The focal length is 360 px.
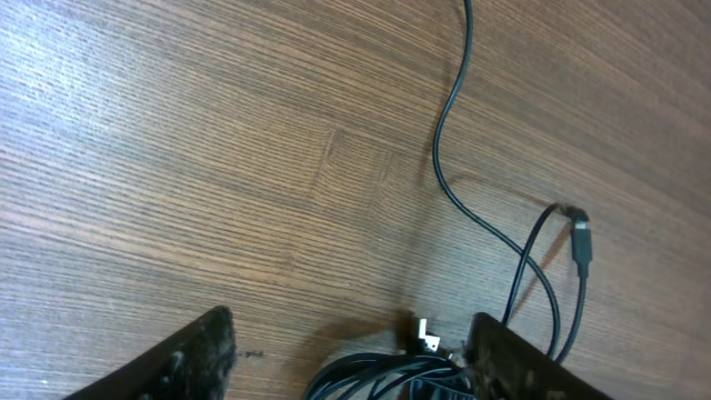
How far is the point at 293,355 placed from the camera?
209mm

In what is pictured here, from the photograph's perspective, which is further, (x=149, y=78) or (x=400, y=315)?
(x=400, y=315)

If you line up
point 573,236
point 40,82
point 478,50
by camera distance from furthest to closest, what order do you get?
1. point 573,236
2. point 478,50
3. point 40,82

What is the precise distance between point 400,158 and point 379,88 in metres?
0.04

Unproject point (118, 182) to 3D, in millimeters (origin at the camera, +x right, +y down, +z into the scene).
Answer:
(-116, -9, 174)

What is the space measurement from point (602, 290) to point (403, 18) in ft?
0.82

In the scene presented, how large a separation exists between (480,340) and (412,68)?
168mm

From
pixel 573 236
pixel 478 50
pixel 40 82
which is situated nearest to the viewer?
pixel 40 82

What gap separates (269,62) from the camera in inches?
7.45

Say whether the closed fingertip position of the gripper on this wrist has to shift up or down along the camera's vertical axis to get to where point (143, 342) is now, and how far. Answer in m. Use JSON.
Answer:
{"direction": "down", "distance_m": 0.039}

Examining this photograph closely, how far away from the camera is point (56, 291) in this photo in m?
0.17

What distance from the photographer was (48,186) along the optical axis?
0.542 ft

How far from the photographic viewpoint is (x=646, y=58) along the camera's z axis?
0.27 meters

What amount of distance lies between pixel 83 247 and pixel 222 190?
2.73 inches

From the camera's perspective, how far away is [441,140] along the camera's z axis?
22.4cm

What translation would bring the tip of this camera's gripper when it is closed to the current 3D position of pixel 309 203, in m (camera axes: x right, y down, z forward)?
(-0.025, -0.032, 0.108)

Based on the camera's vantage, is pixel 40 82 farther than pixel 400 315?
No

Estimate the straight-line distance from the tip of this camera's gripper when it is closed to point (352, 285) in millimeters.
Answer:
121

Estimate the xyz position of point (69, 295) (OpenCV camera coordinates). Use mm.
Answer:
(-139, 45, 172)

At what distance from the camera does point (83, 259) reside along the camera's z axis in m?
0.17

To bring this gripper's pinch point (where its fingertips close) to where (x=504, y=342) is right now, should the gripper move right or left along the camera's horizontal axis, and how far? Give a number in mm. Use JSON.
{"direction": "right", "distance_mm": 32}

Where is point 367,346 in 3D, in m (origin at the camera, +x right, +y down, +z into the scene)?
(0.007, 0.090, 0.222)

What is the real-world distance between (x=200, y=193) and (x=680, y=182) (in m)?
0.36

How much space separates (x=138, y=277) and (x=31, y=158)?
71 millimetres

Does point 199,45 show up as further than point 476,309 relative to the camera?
No

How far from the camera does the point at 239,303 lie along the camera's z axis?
197 millimetres

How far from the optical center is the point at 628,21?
25.8 centimetres
